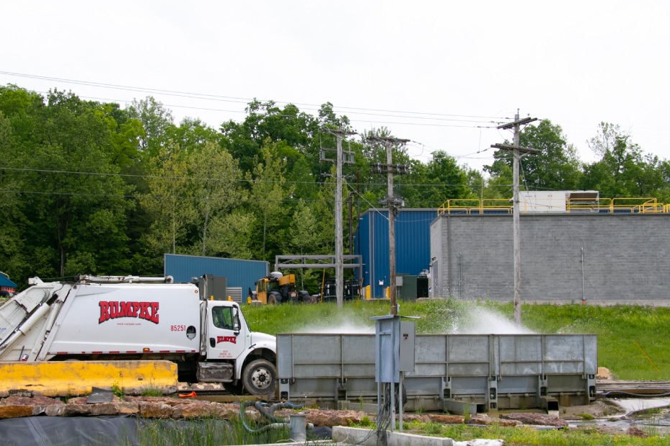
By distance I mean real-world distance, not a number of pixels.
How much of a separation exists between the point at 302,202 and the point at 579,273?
29.0 metres

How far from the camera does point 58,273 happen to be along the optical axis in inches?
2520

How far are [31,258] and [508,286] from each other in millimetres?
37179

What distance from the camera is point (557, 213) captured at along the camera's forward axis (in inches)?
1880

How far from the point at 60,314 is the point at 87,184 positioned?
45.3m

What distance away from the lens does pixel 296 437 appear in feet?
45.3

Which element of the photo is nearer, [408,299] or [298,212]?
[408,299]

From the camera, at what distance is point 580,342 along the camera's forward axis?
933 inches

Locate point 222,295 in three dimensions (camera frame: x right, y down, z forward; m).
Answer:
(-3.65, 2.37, 26.73)

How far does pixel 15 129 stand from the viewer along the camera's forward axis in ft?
230

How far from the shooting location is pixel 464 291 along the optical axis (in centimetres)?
4662

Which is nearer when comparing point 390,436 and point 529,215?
point 390,436

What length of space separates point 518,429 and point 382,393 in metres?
2.48

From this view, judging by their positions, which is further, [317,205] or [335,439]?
[317,205]

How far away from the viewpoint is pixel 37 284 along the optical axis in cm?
2141

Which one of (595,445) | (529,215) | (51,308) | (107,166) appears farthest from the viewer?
(107,166)

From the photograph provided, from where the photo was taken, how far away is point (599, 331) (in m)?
40.4

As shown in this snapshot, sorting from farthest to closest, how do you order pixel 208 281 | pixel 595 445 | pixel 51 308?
pixel 208 281 > pixel 51 308 > pixel 595 445

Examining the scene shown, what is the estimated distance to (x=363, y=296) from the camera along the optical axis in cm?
5582

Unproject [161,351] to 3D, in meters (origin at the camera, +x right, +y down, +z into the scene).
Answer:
(-4.47, 3.34, 21.20)

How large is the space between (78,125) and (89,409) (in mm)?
53218

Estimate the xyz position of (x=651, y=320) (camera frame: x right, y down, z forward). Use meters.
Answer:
(15.86, 4.92, 42.04)

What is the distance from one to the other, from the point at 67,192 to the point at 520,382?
49.1 metres
